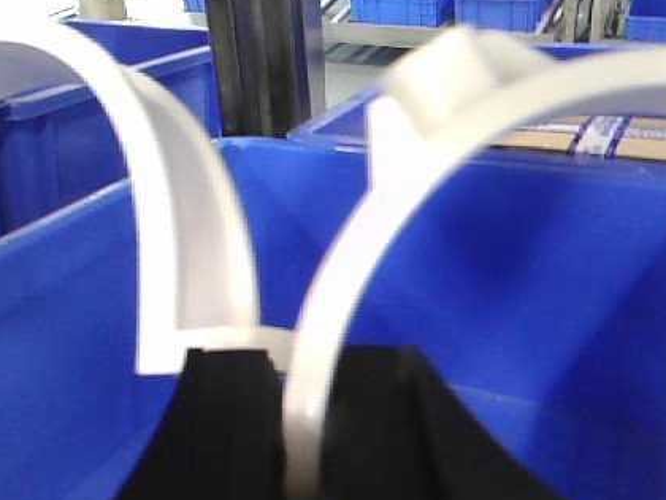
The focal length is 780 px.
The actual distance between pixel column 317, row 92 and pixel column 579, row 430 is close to 500 mm.
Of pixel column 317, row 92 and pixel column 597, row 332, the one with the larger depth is pixel column 317, row 92.
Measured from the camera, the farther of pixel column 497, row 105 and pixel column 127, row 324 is pixel column 127, row 324.
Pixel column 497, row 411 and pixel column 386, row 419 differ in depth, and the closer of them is pixel column 386, row 419.
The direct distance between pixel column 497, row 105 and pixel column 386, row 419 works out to 46 mm.
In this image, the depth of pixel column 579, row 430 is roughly 493 mm.
